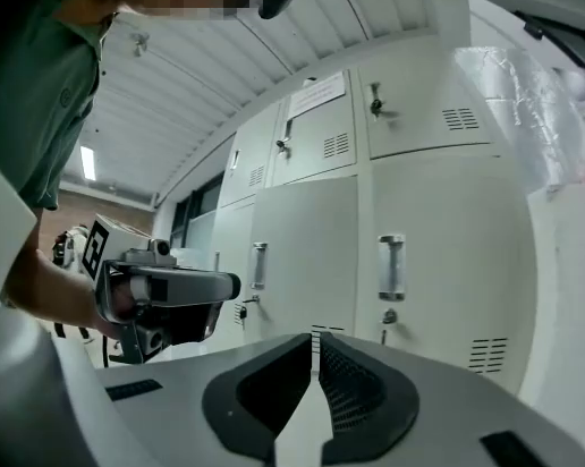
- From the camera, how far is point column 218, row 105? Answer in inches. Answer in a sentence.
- Seen from the camera, point column 218, row 105 lies at a depth of 66.7 inches.
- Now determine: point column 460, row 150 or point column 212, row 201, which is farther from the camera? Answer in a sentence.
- Of point column 460, row 150 and point column 212, row 201, the more distant from the viewpoint is point column 212, row 201.
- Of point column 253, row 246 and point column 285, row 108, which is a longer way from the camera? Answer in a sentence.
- Comparing how far point column 253, row 246 and point column 285, row 108 are from the camera, the farther is point column 285, row 108.
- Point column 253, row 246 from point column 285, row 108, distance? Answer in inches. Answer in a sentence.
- The segment joining point column 253, row 246 and point column 285, row 108 has a length of 21.2 inches.
